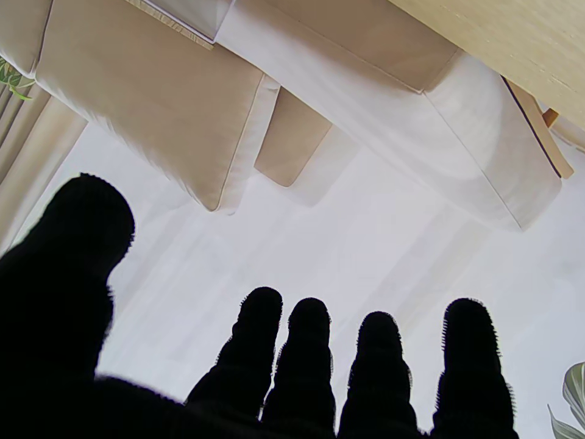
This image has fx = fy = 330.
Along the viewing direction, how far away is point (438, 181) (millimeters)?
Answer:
492
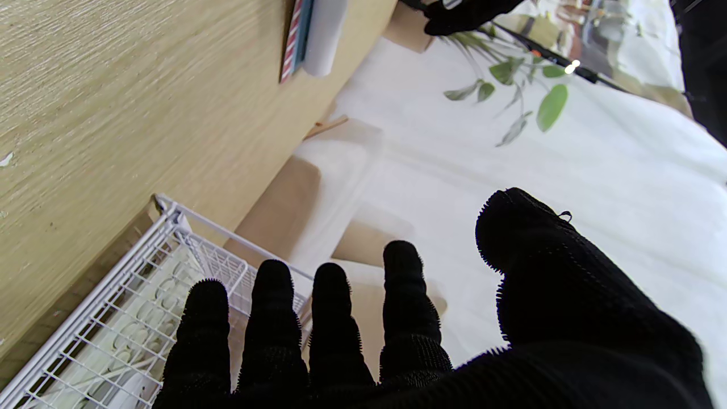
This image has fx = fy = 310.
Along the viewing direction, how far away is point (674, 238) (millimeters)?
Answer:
674
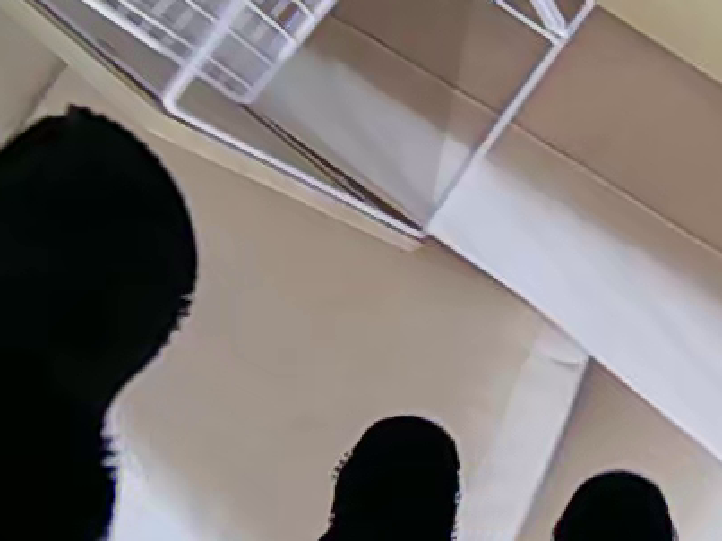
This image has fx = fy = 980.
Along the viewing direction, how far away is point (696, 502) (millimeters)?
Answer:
506
